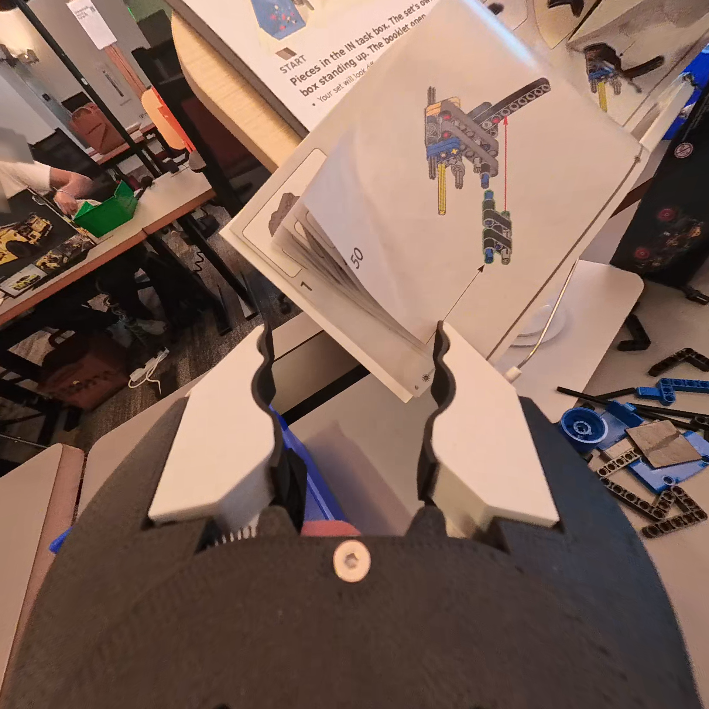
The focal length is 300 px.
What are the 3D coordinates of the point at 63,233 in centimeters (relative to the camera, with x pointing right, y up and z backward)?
(-119.6, 49.7, -122.3)

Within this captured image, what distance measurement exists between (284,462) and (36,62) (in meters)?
6.518

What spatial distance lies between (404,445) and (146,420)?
1.314 ft

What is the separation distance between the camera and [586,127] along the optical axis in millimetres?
152

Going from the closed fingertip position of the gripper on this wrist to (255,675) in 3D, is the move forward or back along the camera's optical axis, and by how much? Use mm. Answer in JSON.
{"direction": "back", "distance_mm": 113}

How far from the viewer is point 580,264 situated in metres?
0.360

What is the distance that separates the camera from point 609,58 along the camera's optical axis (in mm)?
193

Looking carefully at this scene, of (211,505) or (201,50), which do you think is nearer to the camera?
(211,505)

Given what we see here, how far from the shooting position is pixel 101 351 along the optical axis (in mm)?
1734

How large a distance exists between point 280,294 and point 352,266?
1773 millimetres

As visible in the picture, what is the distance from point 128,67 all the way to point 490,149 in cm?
649.5

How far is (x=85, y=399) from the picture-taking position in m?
1.726

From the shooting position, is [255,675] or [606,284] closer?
[255,675]

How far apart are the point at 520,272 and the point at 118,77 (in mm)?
6689

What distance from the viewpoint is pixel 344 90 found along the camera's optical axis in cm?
14.7

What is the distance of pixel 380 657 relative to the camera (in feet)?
0.130

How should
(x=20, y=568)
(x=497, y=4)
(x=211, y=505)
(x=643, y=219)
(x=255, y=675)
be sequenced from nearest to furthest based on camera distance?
1. (x=255, y=675)
2. (x=211, y=505)
3. (x=497, y=4)
4. (x=643, y=219)
5. (x=20, y=568)

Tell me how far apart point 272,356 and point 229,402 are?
1.59 inches

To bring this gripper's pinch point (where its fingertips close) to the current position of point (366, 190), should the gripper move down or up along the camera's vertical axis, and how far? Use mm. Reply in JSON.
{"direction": "up", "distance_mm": 61}

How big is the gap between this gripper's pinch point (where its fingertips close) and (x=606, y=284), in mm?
340

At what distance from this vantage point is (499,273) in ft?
0.493

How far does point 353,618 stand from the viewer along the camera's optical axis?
1.69 inches

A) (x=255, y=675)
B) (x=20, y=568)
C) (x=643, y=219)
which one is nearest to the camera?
(x=255, y=675)

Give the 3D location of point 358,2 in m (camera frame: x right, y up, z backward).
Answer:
(0.002, 0.186, -0.157)

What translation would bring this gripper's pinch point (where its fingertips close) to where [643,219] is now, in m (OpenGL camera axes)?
(0.285, 0.117, -0.141)

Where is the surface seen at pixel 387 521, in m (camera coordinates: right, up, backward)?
(0.030, -0.152, -0.269)

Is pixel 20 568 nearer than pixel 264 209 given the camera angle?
No
